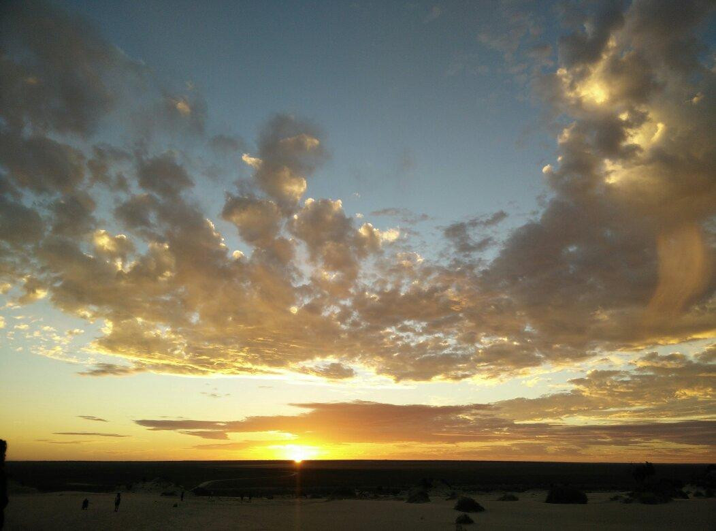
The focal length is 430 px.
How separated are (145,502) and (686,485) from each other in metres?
71.7

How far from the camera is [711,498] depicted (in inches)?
1672

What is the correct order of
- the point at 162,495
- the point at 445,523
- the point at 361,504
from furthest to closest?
the point at 162,495 > the point at 361,504 > the point at 445,523

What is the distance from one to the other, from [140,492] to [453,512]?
47456mm

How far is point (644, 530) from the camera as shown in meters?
28.5

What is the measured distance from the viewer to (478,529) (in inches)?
1157

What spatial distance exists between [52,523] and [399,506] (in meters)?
31.5

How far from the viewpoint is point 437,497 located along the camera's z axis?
54250 millimetres

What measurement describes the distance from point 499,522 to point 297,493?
4102 centimetres

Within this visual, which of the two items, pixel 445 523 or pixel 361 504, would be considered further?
pixel 361 504

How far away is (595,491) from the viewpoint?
63.8 metres

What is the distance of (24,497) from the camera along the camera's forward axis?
168 ft

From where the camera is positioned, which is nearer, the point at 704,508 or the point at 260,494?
the point at 704,508

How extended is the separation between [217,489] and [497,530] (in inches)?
2369

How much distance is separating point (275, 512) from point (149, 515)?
1162 centimetres

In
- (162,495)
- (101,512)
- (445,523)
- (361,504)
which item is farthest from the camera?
(162,495)

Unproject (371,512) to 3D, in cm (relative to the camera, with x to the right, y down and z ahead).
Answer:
(127, 2361, 4062)

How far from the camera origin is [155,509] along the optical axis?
4291 cm

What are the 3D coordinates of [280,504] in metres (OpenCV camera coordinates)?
(-8.96, 27.50, 48.94)

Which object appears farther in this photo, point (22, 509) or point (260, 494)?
point (260, 494)

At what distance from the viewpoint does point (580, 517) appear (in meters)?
34.3

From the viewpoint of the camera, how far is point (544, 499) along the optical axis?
48.6m

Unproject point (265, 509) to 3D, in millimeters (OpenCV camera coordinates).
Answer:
(-9651, 25348, 44219)
